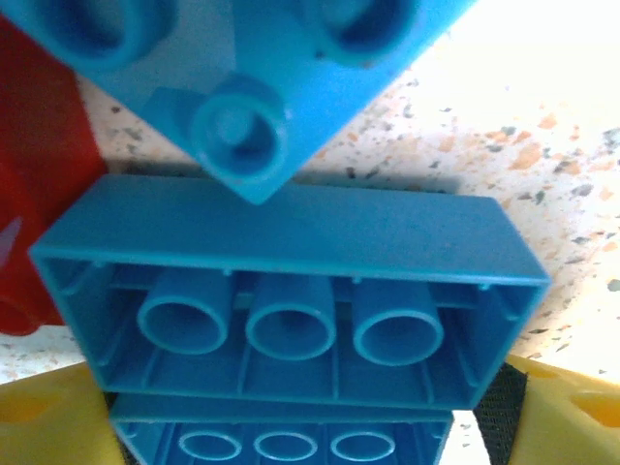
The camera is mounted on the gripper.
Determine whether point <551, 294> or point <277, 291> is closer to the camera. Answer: point <277, 291>
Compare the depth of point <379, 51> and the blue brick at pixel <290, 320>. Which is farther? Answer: the blue brick at pixel <290, 320>
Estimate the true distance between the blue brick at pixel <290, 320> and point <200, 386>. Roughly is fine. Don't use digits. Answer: two centimetres
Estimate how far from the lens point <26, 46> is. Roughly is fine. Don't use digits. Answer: five centimetres
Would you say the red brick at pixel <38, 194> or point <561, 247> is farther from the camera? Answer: point <561, 247>
